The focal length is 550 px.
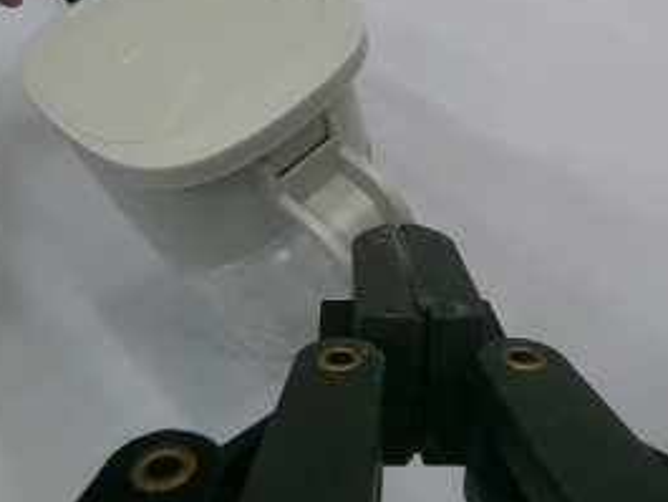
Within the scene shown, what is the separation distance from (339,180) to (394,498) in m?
0.105

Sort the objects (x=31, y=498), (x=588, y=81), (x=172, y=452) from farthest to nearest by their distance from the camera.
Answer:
(x=588, y=81)
(x=31, y=498)
(x=172, y=452)

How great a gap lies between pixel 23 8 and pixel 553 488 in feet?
1.566

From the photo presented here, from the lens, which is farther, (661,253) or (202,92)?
(661,253)

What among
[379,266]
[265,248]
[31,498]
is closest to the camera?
[379,266]

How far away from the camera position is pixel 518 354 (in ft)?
0.244

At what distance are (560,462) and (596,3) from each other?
0.300 m

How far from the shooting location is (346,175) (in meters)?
0.125

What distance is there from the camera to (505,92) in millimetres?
261

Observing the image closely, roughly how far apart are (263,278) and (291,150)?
0.161 feet

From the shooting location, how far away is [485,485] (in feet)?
0.241

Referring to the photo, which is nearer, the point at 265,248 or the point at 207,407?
the point at 265,248

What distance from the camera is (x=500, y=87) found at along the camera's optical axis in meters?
0.264

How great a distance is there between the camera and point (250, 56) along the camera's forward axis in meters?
0.126

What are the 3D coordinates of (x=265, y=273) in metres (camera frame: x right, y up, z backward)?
(-0.019, -0.006, -0.159)

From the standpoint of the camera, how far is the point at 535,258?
20.8 centimetres

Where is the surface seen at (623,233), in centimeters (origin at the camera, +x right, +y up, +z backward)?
(11.2, 0.7, -20.6)

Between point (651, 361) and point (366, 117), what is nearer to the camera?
point (651, 361)

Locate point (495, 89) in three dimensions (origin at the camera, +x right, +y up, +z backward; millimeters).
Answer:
(79, 79, -264)

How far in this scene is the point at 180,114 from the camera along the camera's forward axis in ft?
0.393

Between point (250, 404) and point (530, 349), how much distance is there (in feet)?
0.468

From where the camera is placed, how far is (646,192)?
0.213 m

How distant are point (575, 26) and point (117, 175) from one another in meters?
0.254
